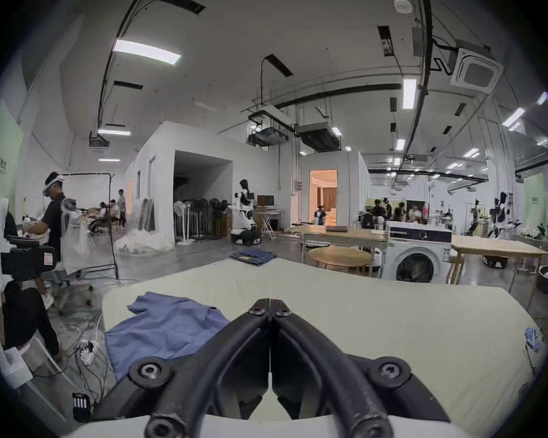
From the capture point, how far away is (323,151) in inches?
243.62

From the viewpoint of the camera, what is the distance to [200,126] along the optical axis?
266.98 inches

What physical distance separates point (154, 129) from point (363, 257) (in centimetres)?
960.7

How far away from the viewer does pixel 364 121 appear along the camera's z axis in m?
6.563

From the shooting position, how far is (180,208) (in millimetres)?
3763

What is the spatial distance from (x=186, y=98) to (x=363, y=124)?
783.7 centimetres

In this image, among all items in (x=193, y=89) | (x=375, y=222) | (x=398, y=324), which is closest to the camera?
(x=398, y=324)

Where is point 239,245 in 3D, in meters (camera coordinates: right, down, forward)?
(-0.807, 0.617, 3.953)

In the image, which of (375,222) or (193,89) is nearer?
(375,222)

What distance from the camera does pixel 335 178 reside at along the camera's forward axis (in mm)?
6412

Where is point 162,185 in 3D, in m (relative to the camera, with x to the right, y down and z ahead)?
(-2.599, -0.795, 3.447)

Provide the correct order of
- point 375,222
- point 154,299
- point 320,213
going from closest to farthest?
point 154,299 → point 375,222 → point 320,213

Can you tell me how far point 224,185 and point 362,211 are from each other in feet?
15.738

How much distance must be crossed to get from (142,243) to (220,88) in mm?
5563

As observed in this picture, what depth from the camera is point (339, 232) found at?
5.156 feet

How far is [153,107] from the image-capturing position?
492.0 centimetres

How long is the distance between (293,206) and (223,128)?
4883 millimetres

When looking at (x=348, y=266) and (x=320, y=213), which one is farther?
(x=320, y=213)

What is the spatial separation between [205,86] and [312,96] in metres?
3.832

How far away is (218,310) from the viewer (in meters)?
0.529

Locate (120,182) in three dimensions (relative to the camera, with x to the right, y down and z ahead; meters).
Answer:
(-7.283, -1.806, 5.973)

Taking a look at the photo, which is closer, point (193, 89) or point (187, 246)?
point (187, 246)

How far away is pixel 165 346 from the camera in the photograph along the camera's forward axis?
0.333m
